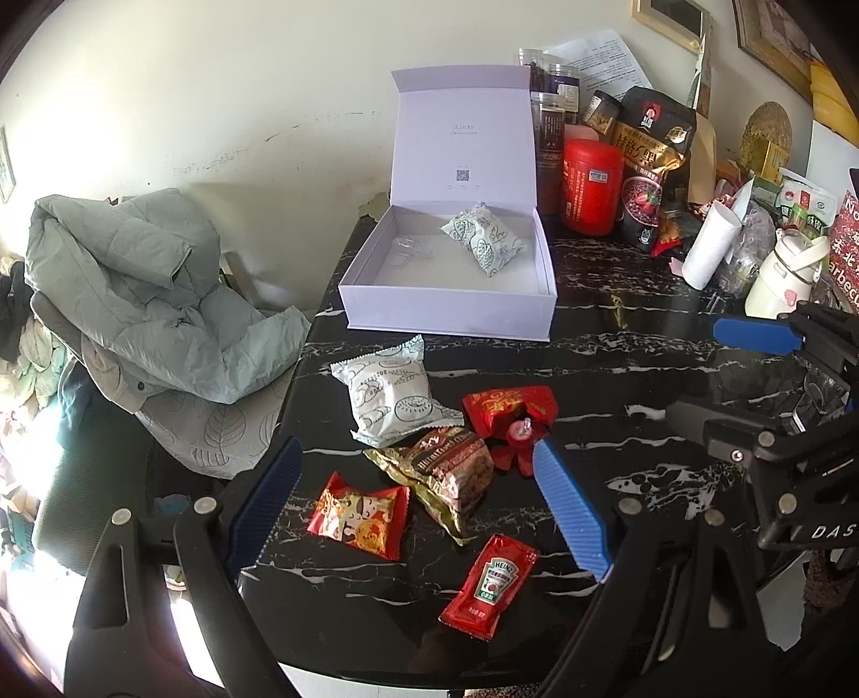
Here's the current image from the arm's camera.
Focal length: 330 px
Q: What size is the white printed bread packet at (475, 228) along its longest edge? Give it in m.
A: Estimated 0.091 meters.
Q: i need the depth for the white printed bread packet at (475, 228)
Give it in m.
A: Looks like 0.406 meters.
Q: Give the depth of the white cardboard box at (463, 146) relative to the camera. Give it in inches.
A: 17.5 inches.
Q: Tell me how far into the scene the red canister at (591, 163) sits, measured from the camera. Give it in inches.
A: Depth: 15.5 inches.
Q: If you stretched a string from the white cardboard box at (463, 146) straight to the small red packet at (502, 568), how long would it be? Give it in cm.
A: The distance is about 53.0 centimeters.
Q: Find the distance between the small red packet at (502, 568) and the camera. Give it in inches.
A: Approximately 7.2 inches.
